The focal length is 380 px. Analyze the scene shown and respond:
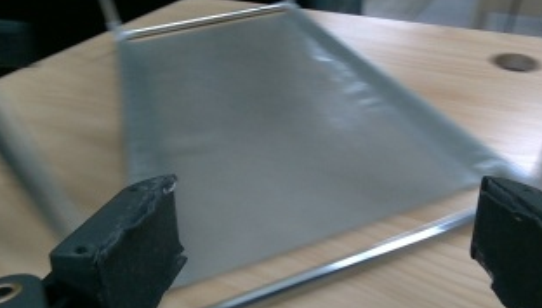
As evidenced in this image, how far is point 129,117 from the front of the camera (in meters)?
0.388

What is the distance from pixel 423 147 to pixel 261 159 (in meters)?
0.133

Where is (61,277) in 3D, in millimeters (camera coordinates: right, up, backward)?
(-35, -21, -64)

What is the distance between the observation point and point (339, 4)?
1857 millimetres

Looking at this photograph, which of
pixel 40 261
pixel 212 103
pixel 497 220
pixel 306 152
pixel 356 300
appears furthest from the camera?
pixel 212 103

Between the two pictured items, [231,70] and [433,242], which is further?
[231,70]

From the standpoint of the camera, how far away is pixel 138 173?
1.034 ft

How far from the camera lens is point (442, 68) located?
407 millimetres

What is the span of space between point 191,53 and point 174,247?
17.60 inches

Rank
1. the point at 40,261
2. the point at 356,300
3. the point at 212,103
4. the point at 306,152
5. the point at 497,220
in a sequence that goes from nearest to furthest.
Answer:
the point at 497,220, the point at 356,300, the point at 40,261, the point at 306,152, the point at 212,103

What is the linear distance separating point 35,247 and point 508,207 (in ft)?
0.937

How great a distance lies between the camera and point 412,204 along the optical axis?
0.253m

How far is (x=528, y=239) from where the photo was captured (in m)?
0.064

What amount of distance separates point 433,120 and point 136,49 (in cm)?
40.2

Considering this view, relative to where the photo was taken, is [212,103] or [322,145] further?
[212,103]

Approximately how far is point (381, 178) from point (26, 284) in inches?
9.73

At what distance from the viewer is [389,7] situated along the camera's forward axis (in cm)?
254.4

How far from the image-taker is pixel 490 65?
1.322ft

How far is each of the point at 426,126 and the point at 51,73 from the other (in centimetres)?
45.1

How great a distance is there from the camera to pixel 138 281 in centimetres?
7.5

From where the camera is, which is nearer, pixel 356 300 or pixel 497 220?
pixel 497 220

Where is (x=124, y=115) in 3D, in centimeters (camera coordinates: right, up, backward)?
(-14.8, 3.8, -39.3)

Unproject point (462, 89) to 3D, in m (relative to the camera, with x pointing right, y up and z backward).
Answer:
(0.192, 0.064, -0.370)
